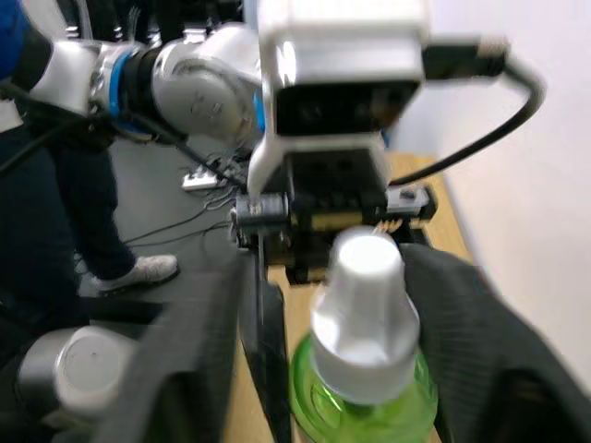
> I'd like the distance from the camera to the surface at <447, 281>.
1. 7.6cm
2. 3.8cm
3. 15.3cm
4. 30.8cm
1
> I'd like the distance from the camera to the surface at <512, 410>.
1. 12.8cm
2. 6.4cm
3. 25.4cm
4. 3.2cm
2
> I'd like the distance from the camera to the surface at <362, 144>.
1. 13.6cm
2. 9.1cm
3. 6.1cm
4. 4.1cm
1
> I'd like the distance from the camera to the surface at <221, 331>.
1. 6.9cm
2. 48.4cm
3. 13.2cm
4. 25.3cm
1
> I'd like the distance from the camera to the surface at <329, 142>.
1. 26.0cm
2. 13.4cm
2
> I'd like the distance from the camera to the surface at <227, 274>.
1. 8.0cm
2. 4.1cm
1
